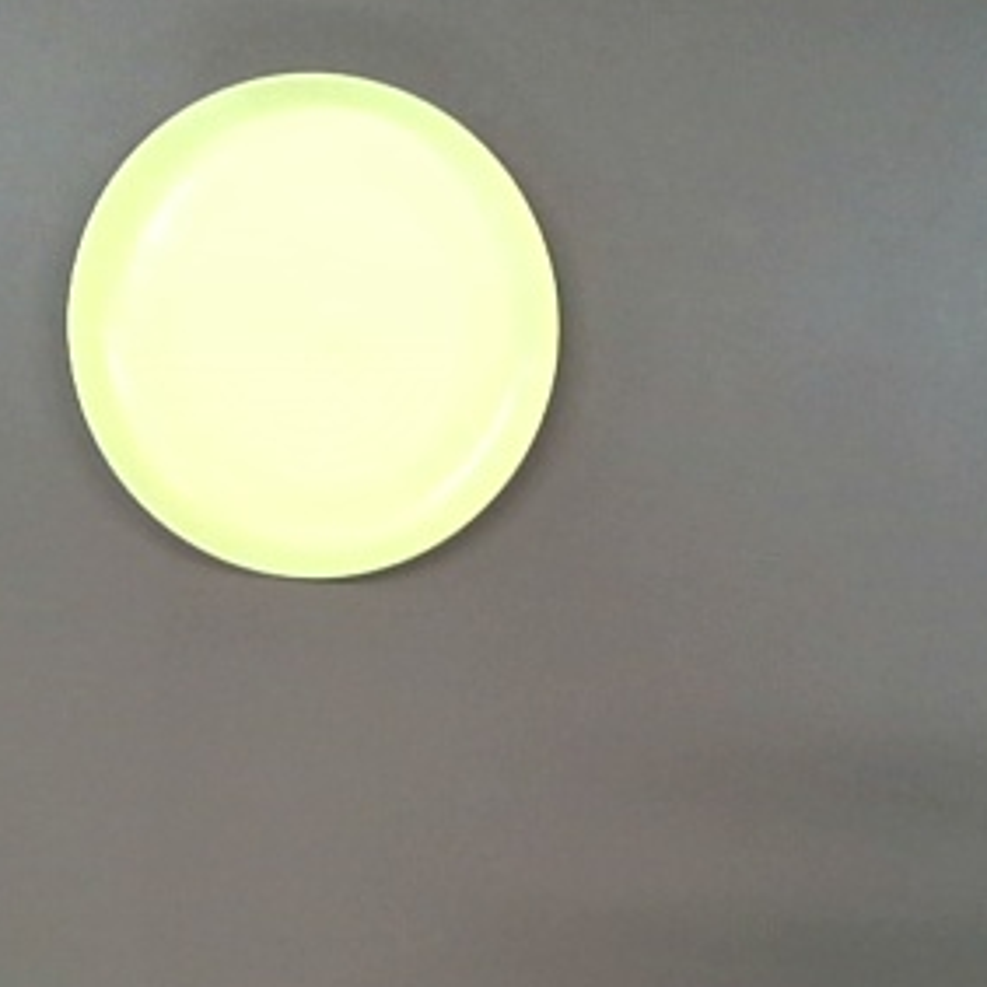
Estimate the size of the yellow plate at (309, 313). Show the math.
Physical span ≈ 18.6 cm
Opposite edges: (137, 149), (488, 501)
Apparent span = √((488 - 137)² + (501 - 149)²) = 497 px
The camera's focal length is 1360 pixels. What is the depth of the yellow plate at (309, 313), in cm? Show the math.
Depth = focal length × physical span / apparent span = 1360 × 18.6 / 497 = 50.9 cm
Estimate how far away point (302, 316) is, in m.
0.52
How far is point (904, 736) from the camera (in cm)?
55.8
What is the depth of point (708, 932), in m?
0.58
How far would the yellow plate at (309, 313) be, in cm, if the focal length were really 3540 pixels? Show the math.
Depth = focal length × physical span / apparent span = 3540 × 18.6 / 497 = 132.5 cm
